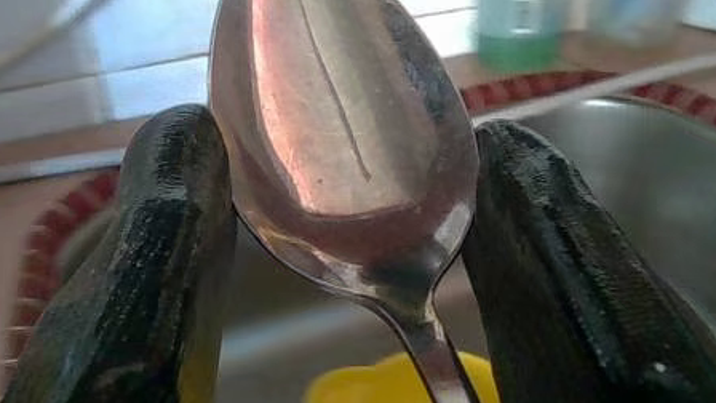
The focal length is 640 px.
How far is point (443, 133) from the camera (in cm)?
10.8
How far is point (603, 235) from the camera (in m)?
0.068
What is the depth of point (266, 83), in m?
0.118
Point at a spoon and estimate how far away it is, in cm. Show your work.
Location: (339, 111)
Edges: (275, 256), (472, 208)
Size in pixels = sqrt((472 - 275)^2 + (256 - 208)^2) = 203 px
Physical size ≈ 3.4 cm
Distance from the camera = focal length * physical size / size in pixels = 640 * 3.4 / 203 = 10.7 cm
